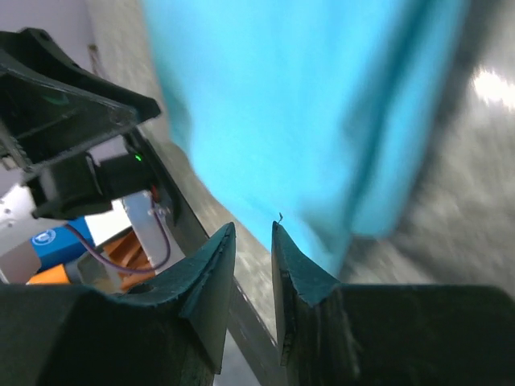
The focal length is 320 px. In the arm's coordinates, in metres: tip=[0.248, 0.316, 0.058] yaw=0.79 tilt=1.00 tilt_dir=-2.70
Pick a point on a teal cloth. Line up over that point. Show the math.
Teal cloth: at (301, 100)
Going straight down, the gripper lands at: (294, 212)
Gap right in the picture ≈ 0.000 m
Gap up in the picture ≈ 0.057 m
Picture right, in the arm's axes = (cos(yaw), sin(yaw)) = (cos(0.79), sin(0.79)) = (0.704, 0.710)
Picture up, in the arm's axes = (-sin(yaw), cos(yaw)) = (-0.710, 0.704)
Move = gap right × picture right + gap up × picture up = 0.000 × (0.704, 0.710) + 0.057 × (-0.710, 0.704) = (-0.040, 0.040) m
Target = tip + move = (0.248, 0.316) + (-0.040, 0.040) = (0.208, 0.356) m
Distance to move = √((-0.040)² + 0.040²) = 0.057 m
Lined up to begin with (within 0.02 m)? 0.057 ≥ 0.02, so no
